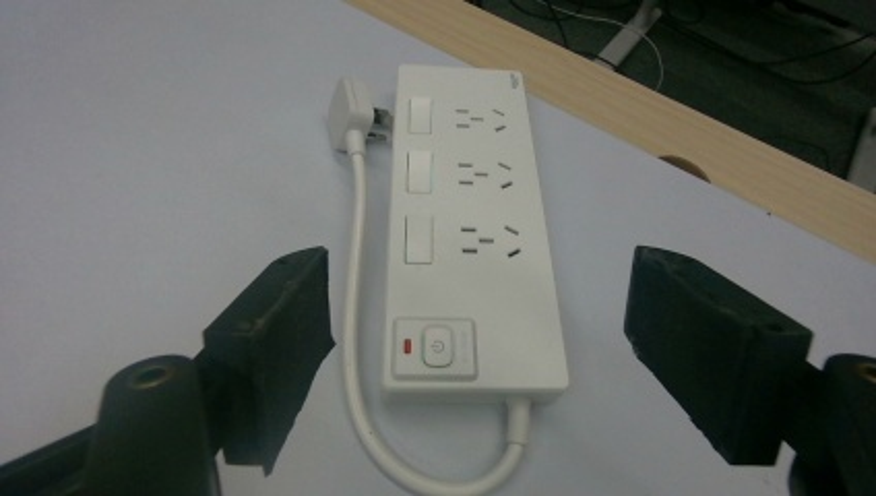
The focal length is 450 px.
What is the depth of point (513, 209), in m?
0.246
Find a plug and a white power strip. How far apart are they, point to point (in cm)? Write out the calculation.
Plug: at (352, 106), depth ≈ 26.0 cm
White power strip: at (476, 218), depth ≈ 24.1 cm
Offset in the image plane ≈ 9.6 cm
Depth offset = 26.0 - 24.1 = 1.9 cm
Distance = sqrt(offset in the image plane^2 + depth offset^2) = sqrt(9.6^2 + 1.9^2) = 9.8 cm
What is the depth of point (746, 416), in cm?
7.0
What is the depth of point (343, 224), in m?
0.261
